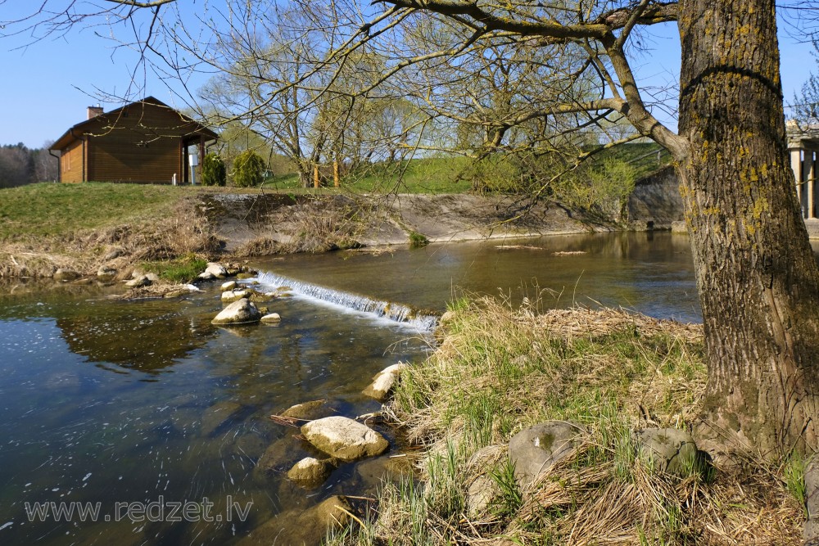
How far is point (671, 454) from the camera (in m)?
2.89
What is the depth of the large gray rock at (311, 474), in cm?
428.9
